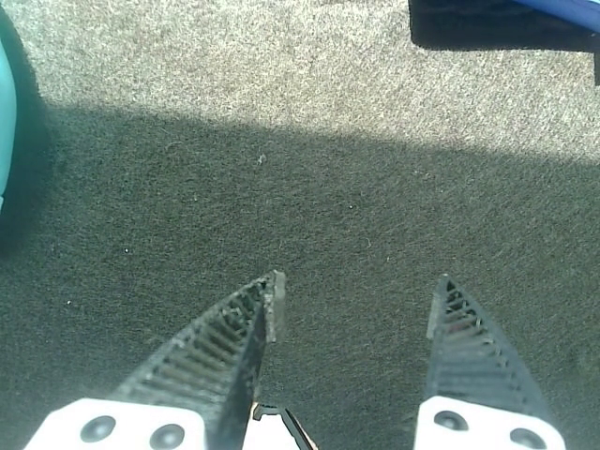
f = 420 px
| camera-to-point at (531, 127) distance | 20.9 centimeters |
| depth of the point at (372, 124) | 20.7 centimeters |
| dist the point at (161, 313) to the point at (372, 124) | 14.2 centimeters |
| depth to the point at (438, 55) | 20.2 centimeters |
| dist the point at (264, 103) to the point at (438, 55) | 8.5 centimeters |
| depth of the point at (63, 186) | 20.6 centimeters |
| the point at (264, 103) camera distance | 20.4 centimeters |
